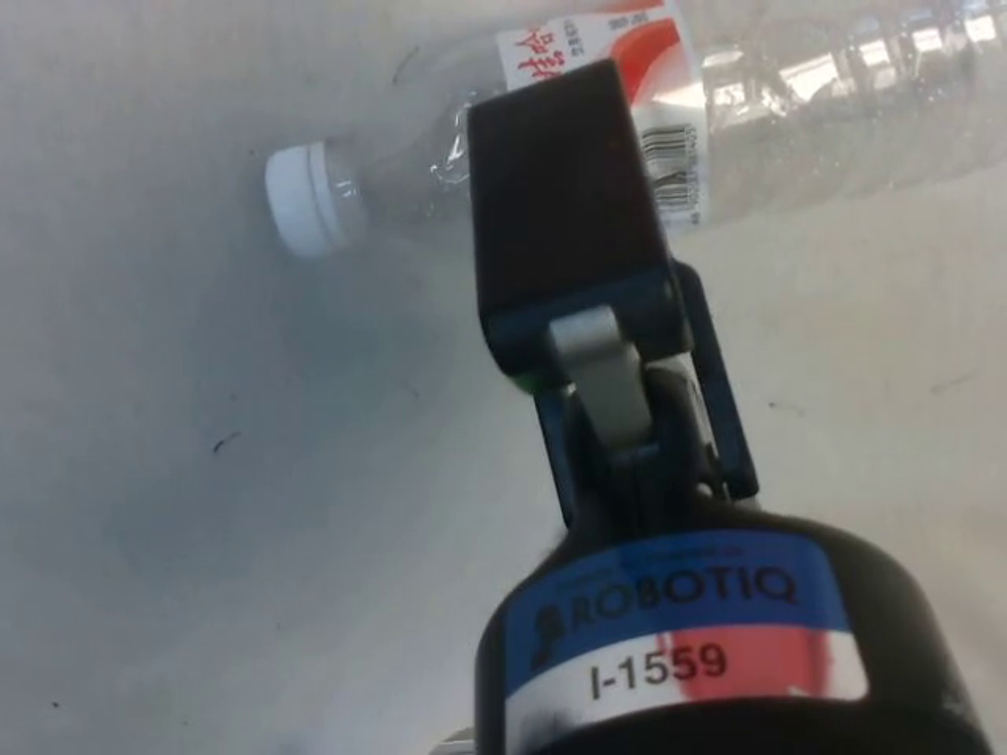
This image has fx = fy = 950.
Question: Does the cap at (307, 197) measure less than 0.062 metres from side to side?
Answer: Yes.

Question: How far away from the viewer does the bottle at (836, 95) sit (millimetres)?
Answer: 247 millimetres.

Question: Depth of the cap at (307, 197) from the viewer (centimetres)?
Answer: 26.9 centimetres.

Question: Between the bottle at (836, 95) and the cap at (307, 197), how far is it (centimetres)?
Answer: 14.3 centimetres.

